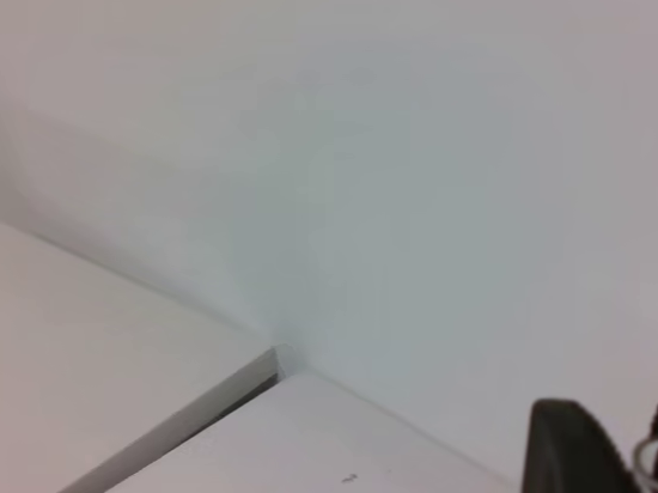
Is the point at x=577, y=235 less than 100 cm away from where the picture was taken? Yep.
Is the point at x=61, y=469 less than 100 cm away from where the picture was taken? Yep.
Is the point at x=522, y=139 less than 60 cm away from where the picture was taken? Yep.
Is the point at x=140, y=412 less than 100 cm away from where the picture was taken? Yep.
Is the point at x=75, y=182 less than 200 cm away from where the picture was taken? Yep.
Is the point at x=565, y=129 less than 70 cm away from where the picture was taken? Yep.
